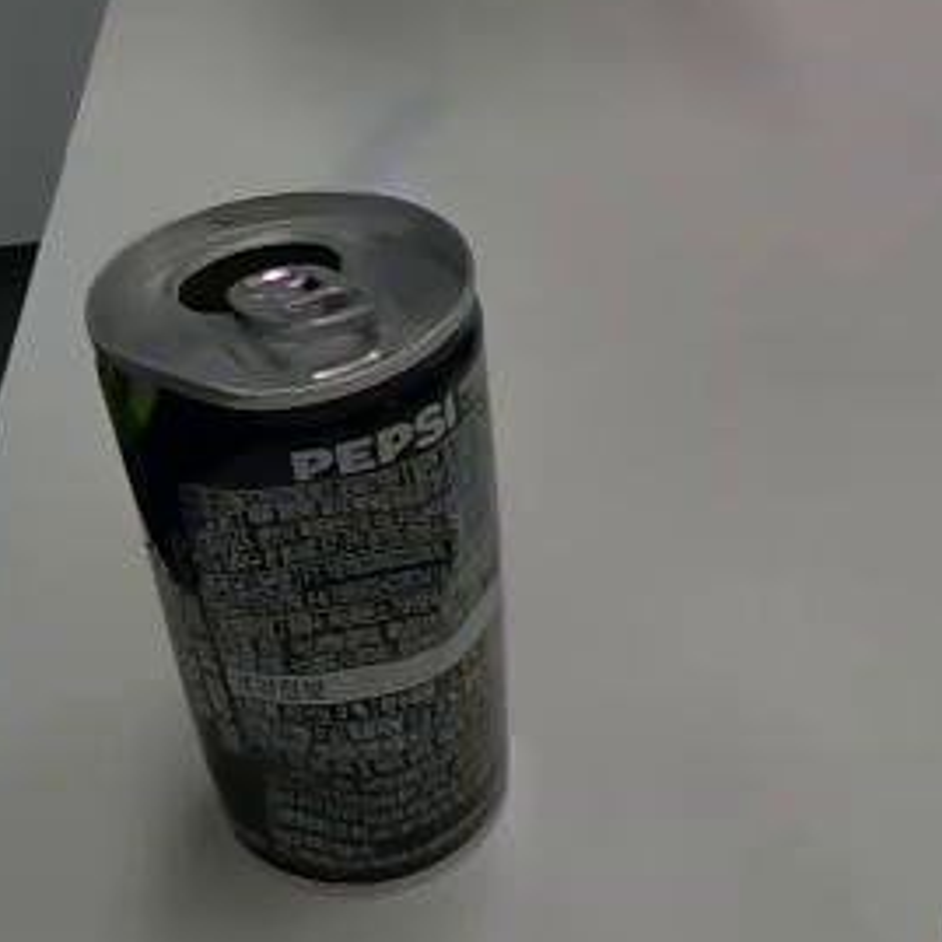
[request] Estimate the can's real width, not how big it looks in the image. Tell me briefly.
[reply] The can: about 49 mm.
[request] Figure out the length of the can. Tell me briefly.
[reply] Maybe 109 mm.
[request] closest to cam between the can and the white desk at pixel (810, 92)? Tell me briefly.
[reply] It looks like the can is nearer.
